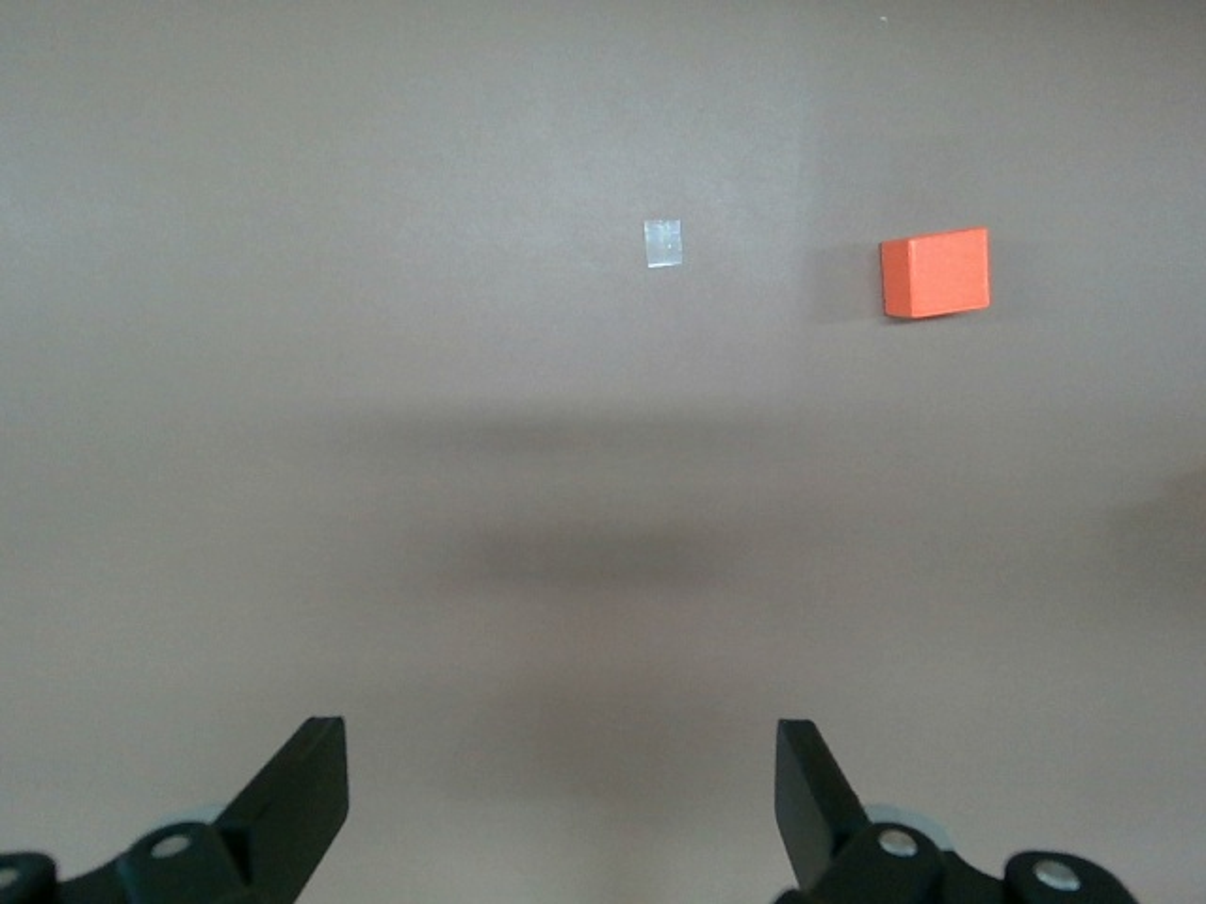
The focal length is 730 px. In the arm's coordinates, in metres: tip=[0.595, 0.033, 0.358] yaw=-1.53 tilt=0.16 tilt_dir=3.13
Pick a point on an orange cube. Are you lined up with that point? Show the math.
Orange cube: at (935, 274)
Spot straight below the gripper: (597, 422)
Offset right in the image ~ 0.212 m
Offset up in the image ~ 0.098 m
Image right, in the arm's axes = (cos(yaw), sin(yaw)) = (cos(-1.53), sin(-1.53)) = (0.041, -0.999)
Image up, in the arm's axes = (-sin(yaw), cos(yaw)) = (0.999, 0.041)
Move = offset right * image right + offset up * image up = 0.212 * (0.041, -0.999) + 0.098 * (0.999, 0.041) = (0.107, -0.208) m
Target = tip + move = (0.595, 0.033) + (0.107, -0.208) = (0.702, -0.175) m
Length of the move = sqrt(0.107**2 + (-0.208)**2) = 0.234 m
Lined up (within 0.02 m)? 0.234 >= 0.02, so no
